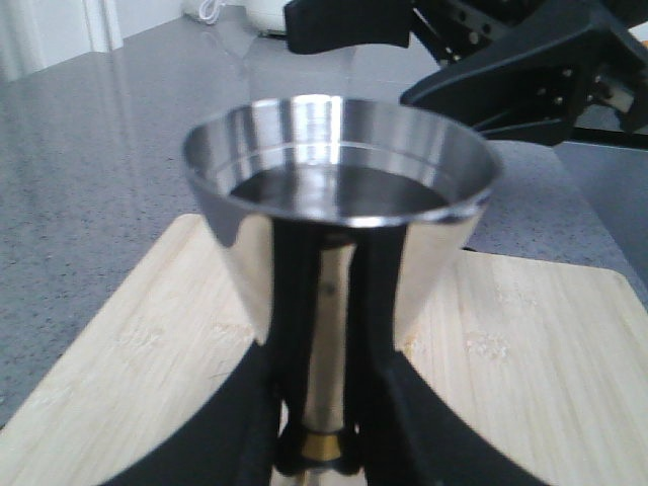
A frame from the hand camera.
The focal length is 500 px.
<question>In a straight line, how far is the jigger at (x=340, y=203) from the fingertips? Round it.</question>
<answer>0.04 metres.</answer>
